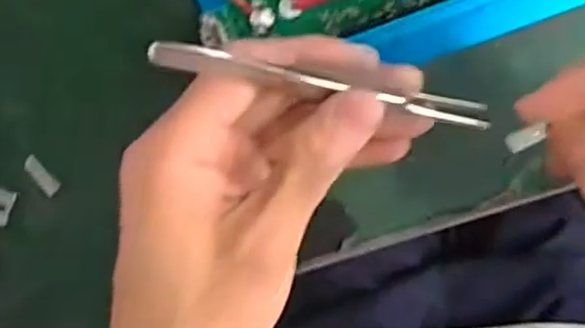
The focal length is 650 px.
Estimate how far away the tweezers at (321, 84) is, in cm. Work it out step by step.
Edges: (146, 50), (488, 118)
Physical size across the view ≈ 12.0 cm
Size in the image = √((488 − 146)² + (118 − 50)²) = 349 px
Distance = focal length × physical size ÷ size in the image = 650 × 12.0 ÷ 349 = 22.3 cm
